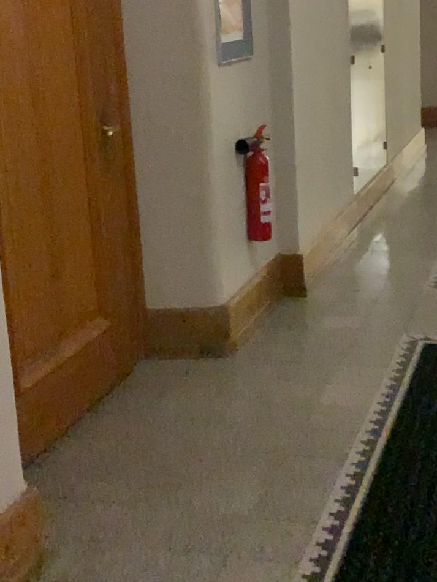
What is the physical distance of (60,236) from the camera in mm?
3482

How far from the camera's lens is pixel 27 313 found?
3280mm

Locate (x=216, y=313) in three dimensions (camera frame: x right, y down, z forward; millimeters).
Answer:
(-7, 96, 4185)

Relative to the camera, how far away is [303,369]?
397 centimetres

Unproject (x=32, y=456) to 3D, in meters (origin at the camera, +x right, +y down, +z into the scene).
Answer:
(-0.61, 0.54, 3.31)

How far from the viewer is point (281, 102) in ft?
15.4

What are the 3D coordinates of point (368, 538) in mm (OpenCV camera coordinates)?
(413, 679, 2733)

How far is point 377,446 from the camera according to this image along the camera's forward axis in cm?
324

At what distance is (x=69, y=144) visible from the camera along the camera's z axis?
11.5 feet

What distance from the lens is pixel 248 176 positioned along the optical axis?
4570mm

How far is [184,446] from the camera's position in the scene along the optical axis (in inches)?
133

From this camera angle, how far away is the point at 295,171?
4896 millimetres
